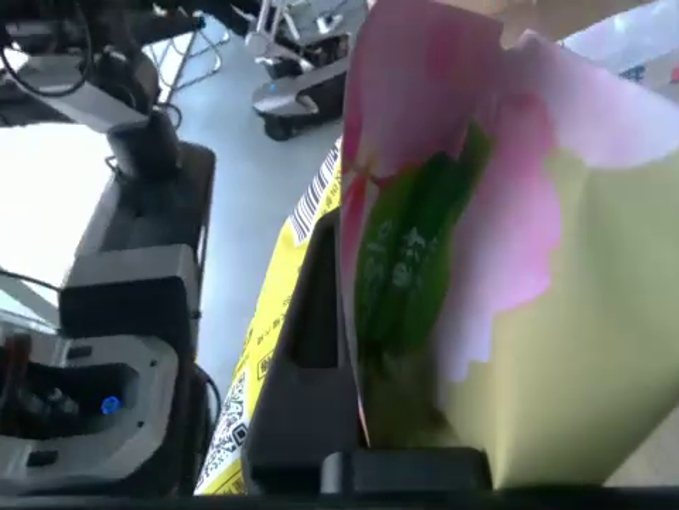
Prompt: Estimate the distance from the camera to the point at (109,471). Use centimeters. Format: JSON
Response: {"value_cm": 37.7}

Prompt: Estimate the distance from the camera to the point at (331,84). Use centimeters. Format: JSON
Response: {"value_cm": 203.0}

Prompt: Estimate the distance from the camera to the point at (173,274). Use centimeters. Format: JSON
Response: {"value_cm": 49.0}

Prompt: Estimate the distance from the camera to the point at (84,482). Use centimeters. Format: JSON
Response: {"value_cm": 37.3}

